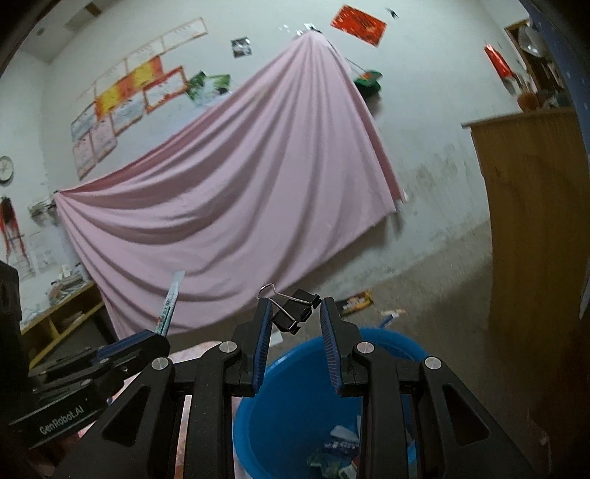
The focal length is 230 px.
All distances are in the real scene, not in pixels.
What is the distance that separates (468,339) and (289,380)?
0.716 m

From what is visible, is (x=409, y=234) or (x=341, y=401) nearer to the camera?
(x=341, y=401)

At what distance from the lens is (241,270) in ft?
3.470

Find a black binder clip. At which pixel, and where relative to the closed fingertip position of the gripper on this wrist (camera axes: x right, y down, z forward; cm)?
[295, 311], offset (0.0, 0.0, -0.9)

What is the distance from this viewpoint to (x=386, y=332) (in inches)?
11.55

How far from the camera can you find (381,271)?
3.995 feet

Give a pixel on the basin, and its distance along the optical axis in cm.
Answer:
(288, 402), 30.7 cm

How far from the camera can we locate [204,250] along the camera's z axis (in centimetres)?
104.4

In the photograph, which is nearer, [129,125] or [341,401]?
[341,401]

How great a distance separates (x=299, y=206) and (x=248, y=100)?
580mm

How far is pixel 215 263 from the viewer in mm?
1050

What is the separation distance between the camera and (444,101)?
100.7cm

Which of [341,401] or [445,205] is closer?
[341,401]

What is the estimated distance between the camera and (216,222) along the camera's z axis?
1.035 metres

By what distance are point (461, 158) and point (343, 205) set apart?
0.956 metres

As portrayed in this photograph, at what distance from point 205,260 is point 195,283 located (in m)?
0.128

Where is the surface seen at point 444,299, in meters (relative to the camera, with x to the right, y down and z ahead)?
(0.700, 0.247, 0.856)

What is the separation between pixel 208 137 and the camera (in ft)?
3.064

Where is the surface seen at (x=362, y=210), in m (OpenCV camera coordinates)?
(0.335, -0.170, 1.046)
